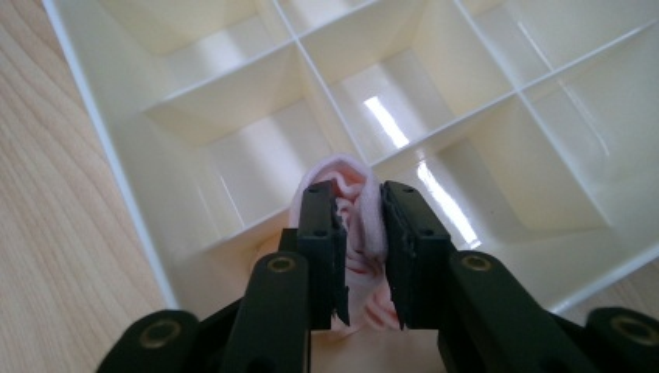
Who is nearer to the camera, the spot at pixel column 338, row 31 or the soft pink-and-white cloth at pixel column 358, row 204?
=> soft pink-and-white cloth at pixel column 358, row 204
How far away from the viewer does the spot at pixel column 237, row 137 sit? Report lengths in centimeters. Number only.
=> 17.1
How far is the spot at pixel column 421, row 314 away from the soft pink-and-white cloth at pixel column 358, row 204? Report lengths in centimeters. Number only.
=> 3.2
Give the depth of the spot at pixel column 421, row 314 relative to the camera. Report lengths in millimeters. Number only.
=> 76
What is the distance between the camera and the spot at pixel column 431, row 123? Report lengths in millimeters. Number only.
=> 172
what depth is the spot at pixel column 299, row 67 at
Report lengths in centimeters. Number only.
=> 14.8
